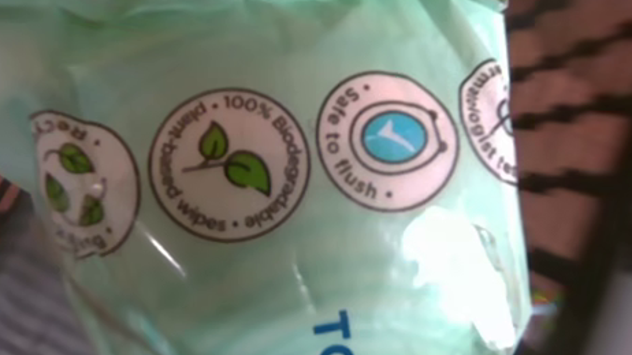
point (569, 246) distance to camera ... 444 millimeters.
point (608, 186) camera depth ... 458 millimeters.
point (569, 144) camera distance ... 453 millimeters.
depth to point (590, 283) ... 445 millimeters.
point (621, 238) distance from lens ... 457 millimeters.
